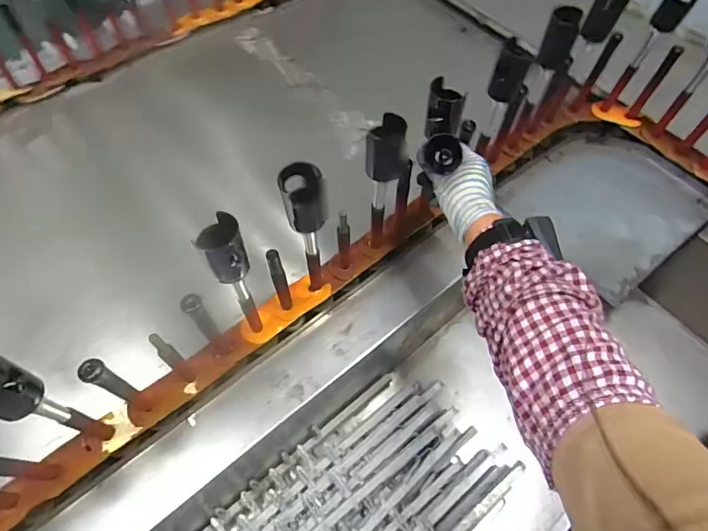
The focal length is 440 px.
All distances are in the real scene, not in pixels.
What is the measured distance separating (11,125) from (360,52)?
2.260 feet

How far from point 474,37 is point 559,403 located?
2.755 feet

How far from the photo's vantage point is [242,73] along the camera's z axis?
102.2 cm

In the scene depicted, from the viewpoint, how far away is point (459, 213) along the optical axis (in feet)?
1.622

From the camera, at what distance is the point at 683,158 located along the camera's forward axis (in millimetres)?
730

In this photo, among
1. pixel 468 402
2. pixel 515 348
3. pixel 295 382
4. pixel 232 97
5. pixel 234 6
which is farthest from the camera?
pixel 232 97

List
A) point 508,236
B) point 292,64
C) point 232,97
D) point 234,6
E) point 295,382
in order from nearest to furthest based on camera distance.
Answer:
1. point 508,236
2. point 295,382
3. point 292,64
4. point 234,6
5. point 232,97

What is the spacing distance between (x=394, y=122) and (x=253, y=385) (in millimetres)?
383

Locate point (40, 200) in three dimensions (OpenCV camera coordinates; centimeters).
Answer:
(-59.6, -12.2, 85.0)

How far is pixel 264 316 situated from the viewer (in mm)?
586

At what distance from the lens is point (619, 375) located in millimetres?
315

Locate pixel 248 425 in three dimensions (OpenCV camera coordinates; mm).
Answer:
(-134, 204, 563)

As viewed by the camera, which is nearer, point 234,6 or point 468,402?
point 468,402

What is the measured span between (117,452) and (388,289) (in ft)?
1.305

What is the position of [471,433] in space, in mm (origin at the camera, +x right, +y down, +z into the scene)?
(189, 270, 701)

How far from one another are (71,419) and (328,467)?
1.122 feet

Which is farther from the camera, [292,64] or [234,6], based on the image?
[234,6]

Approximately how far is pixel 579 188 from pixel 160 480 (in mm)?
725

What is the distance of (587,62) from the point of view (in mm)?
673

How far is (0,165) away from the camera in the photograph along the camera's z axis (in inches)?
30.35

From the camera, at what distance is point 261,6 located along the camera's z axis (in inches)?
37.89

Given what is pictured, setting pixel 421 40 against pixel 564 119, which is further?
pixel 421 40

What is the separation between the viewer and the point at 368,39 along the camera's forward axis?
985mm
